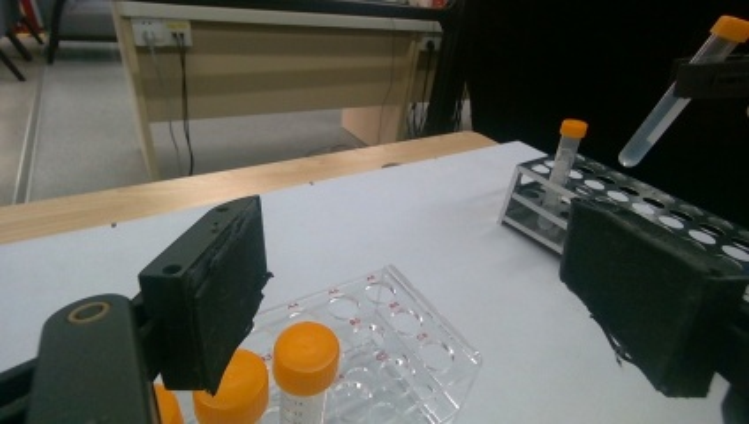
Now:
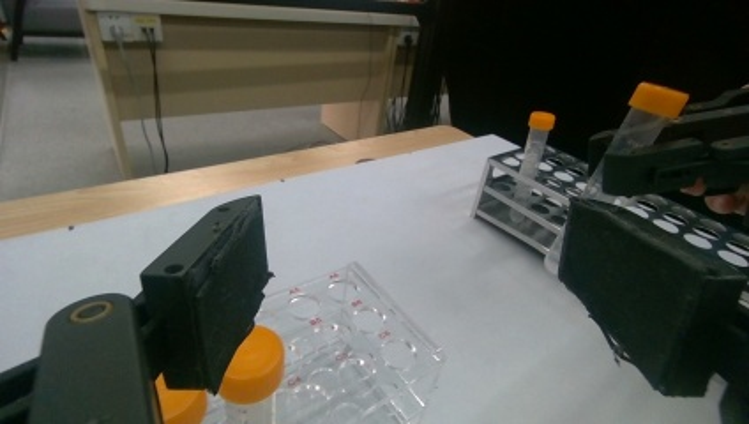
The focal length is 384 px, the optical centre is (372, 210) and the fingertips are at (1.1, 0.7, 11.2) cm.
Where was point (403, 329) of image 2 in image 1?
[440, 332]
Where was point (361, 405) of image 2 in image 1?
[397, 405]
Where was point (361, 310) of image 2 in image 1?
[397, 311]
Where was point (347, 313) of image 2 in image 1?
[380, 314]
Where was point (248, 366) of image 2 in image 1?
[304, 361]
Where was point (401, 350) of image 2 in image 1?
[439, 352]
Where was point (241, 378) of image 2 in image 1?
[302, 371]
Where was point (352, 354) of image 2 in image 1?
[390, 354]
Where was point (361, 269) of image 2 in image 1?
[396, 272]
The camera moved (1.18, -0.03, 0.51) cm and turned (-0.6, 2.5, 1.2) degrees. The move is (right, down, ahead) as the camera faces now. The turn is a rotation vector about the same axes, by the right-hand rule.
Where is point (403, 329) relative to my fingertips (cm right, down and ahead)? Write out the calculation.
In image 1: (440, 332)
Lens distortion: small
Without the rotation = (440, 332) rotated by (0.6, -2.5, -1.2) degrees = (425, 326)
Parallax in x = 425 - 403 = 22 px
Pixels from centre = 425 - 372 = 53 px
Depth = (focal length * move right - pixels from centre * move ahead) / parallax = (384 * 1.18 - 53 * 0.51) / 22 = (453.12 - 27.03) / 22 = 426.09 / 22 = 19.4 cm
Right of the camera = (x - centre x) * depth / focal length = (403 - 372) * 19.4 / 384 = 1.6 cm
Down from the camera = (y - centre y) * depth / focal length = (329 - 210) * 19.4 / 384 = 6.0 cm
From the fingertips = (right, down, depth) - fingertips = (1.6, 6.0, 19.4) - (1.1, 0.7, 11.2) = (0.5, 5.3, 8.2) cm
Is that point where the fingertips would close? no
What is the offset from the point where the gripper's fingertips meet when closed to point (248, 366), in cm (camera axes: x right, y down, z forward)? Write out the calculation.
In image 1: (304, 361)
Lens distortion: small
Without the rotation = (304, 361) rotated by (0.6, -2.5, -1.2) degrees = (290, 359)
Parallax in x = 290 - 248 = 42 px
Pixels from centre = 290 - 372 = -82 px
Depth = (focal length * move right - pixels from centre * move ahead) / parallax = (384 * 1.18 - (-82) * 0.51) / 42 = (453.12 - (-41.82)) / 42 = 494.94 / 42 = 11.8 cm
Right of the camera = (x - centre x) * depth / focal length = (248 - 372) * 11.8 / 384 = -3.8 cm
Down from the camera = (y - centre y) * depth / focal length = (366 - 210) * 11.8 / 384 = 4.8 cm
From the fingertips = (right, down, depth) - fingertips = (-3.8, 4.8, 11.8) - (1.1, 0.7, 11.2) = (-4.9, 4.1, 0.6) cm
Is that point where the fingertips would close? no
